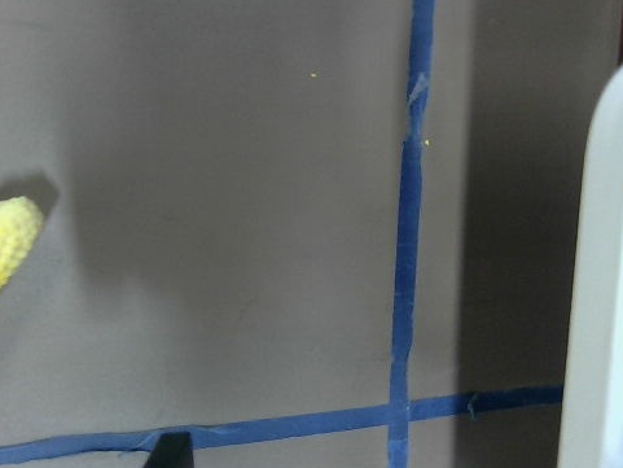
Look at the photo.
The camera sees pixel (213,385) at a depth of 248 millimeters.
Measured from the camera, pixel (272,234) is 243 millimeters away.
The Euclidean distance from pixel (42,386) to pixel (53,392) measures 5 millimeters.
In camera coordinates, pixel (499,341) has a depth of 282 millimeters.
From the look of it, pixel (53,392) is 231 millimeters from the camera.
Seen from the camera, pixel (42,386) lies at a depth of 230 millimeters.
Pixel (176,163) lies at roughly 228 millimeters from the camera.
The direct distance between pixel (272,234) and pixel (499,341) works out to 122 millimeters.
